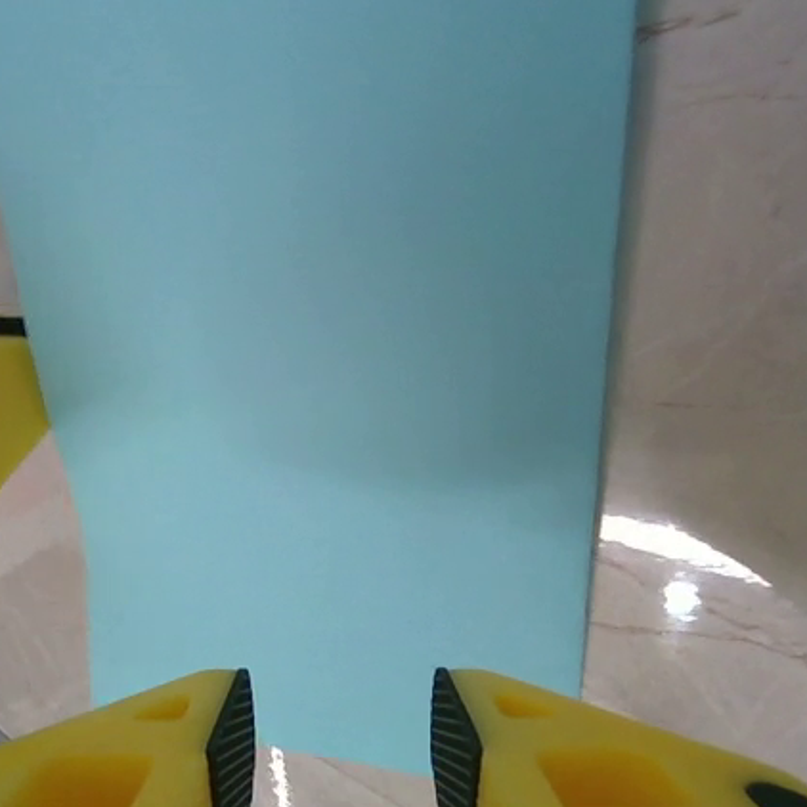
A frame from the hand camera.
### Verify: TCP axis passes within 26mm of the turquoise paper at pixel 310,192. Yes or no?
No

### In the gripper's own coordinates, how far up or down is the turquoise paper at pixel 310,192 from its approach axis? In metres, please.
0.050m up

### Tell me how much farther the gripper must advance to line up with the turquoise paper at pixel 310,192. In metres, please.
0.071m

